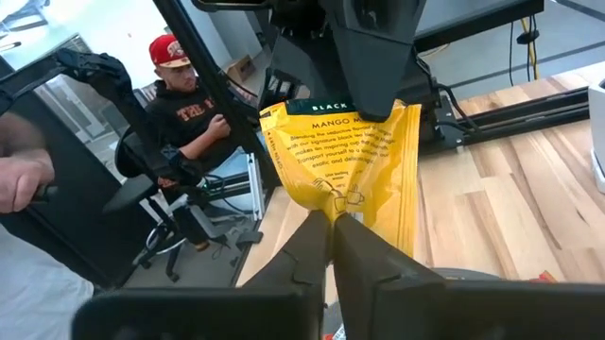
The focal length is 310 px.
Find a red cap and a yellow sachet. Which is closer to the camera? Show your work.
Red cap: at (166, 53), depth ≈ 122.7 cm
Yellow sachet: at (345, 157), depth ≈ 11.2 cm
Depths: 11.2 < 122.7
Closer to the camera: yellow sachet
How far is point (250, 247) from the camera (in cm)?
60.7
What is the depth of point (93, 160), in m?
2.077
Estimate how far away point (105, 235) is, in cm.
206.7
